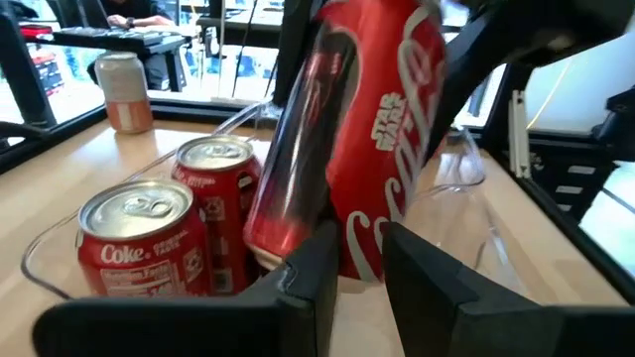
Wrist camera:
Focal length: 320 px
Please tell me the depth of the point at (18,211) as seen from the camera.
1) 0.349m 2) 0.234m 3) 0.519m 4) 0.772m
1
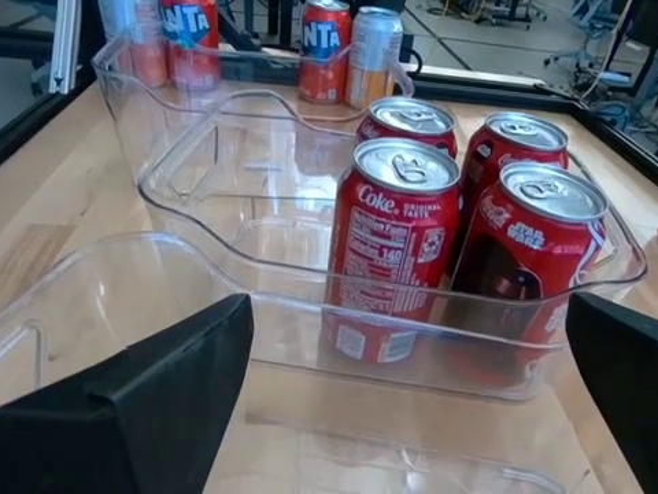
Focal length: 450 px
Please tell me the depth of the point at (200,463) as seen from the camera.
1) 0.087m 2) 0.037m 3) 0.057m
1
